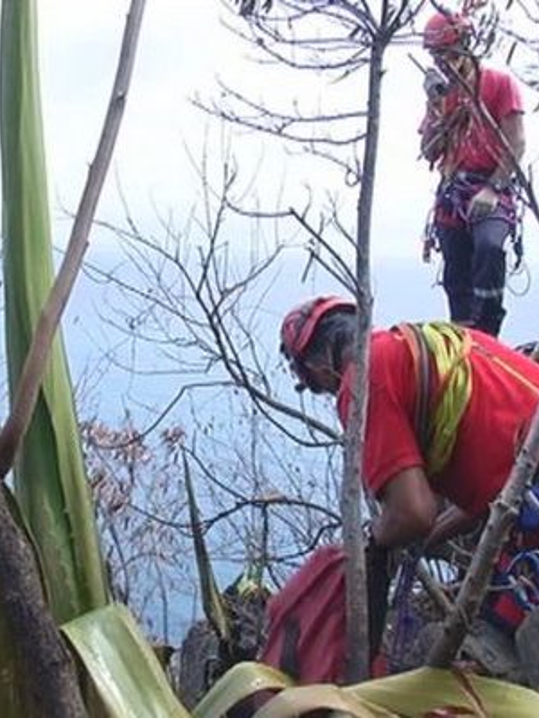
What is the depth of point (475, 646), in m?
2.715
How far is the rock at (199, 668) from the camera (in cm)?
325.0
